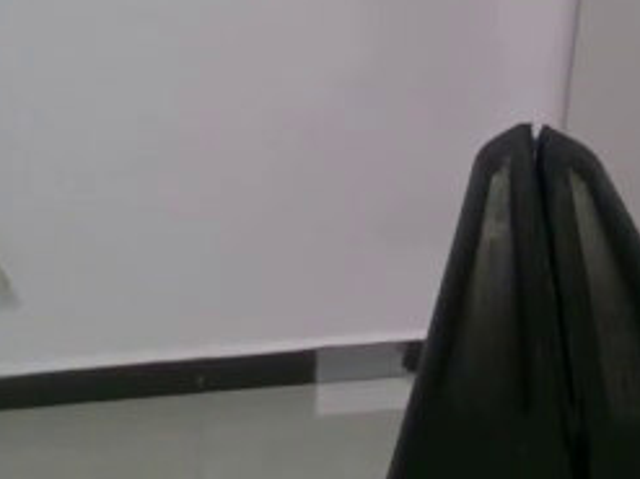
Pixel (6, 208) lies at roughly 0.681 metres from the camera.
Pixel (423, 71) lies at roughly 0.581 metres from the camera.
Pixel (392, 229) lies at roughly 0.707 metres from the camera.
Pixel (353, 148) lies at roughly 0.637 metres from the camera.
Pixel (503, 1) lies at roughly 0.537 metres from the camera.
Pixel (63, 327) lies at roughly 0.799 metres from the camera.
